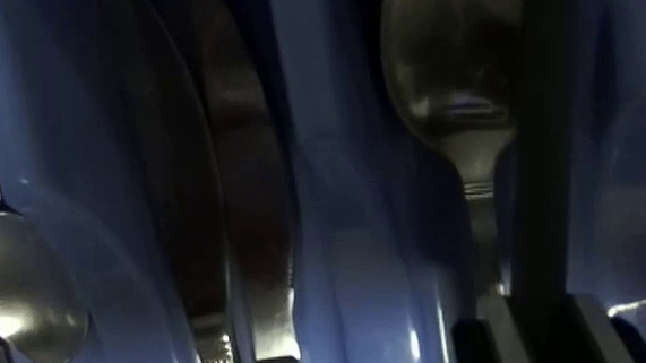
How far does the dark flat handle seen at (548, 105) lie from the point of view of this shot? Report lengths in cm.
15.9 centimetres or so.
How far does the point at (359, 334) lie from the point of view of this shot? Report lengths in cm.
20.5 centimetres or so.
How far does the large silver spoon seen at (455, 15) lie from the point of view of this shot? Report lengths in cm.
17.5 centimetres or so.
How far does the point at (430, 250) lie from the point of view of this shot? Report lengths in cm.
20.0 centimetres or so.
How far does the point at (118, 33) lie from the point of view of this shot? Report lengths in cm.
20.4 centimetres or so.
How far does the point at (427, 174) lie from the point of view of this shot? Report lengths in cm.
19.6 centimetres or so.
